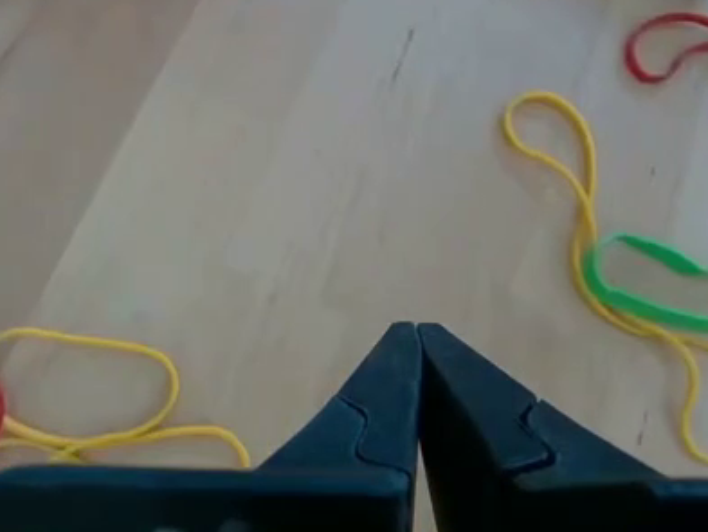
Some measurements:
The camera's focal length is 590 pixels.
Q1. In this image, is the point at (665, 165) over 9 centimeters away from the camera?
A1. Yep.

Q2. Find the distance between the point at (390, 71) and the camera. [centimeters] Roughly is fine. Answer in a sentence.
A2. The depth of the point at (390, 71) is 21 centimeters.

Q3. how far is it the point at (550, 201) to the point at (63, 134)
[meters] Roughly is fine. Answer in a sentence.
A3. The segment joining the point at (550, 201) and the point at (63, 134) has a length of 0.17 meters.

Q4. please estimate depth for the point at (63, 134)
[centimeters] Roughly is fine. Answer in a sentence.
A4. The point at (63, 134) is at a depth of 19 centimeters.

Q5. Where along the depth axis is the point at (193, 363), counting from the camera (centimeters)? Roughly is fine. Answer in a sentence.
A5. Measured from the camera, the point at (193, 363) is 18 centimeters away.

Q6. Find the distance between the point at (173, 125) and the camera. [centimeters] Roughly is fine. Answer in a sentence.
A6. In camera coordinates, the point at (173, 125) has a depth of 19 centimeters.

